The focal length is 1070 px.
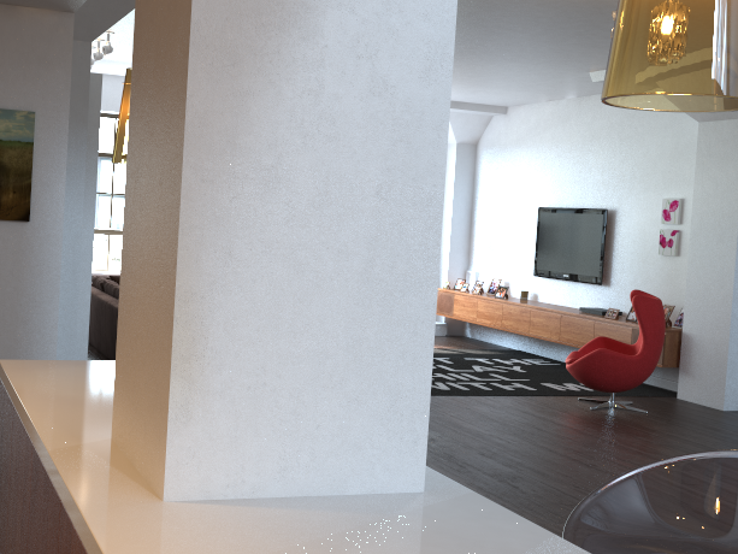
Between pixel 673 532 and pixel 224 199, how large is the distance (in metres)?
1.24

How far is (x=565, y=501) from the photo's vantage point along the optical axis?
591 cm

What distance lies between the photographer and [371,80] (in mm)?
2303

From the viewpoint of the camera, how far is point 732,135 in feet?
31.2

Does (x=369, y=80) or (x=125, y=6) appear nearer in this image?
(x=369, y=80)

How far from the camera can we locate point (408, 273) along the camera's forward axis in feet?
7.79

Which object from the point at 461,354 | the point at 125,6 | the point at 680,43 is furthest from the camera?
the point at 461,354

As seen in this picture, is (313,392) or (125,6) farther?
(125,6)

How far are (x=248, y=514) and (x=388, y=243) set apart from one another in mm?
653

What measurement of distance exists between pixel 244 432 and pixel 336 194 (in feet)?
1.78

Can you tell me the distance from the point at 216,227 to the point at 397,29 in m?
0.59

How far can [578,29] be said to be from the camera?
26.6 feet

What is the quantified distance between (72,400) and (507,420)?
5445 mm

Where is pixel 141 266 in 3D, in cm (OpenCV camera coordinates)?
(-53, -2, 248)

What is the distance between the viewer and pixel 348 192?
7.55ft

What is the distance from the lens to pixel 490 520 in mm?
2235

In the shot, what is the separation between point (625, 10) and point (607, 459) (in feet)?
20.9

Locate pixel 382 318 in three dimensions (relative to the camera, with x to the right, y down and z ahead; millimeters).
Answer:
(28, 91, 2355)

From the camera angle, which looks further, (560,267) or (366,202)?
(560,267)

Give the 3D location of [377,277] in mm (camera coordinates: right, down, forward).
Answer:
(18, 1, 2344)

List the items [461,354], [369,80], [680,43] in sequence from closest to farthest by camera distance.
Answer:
[680,43] → [369,80] → [461,354]

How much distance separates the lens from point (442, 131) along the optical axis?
2.38 m

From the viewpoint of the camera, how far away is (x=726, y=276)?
9.52 meters
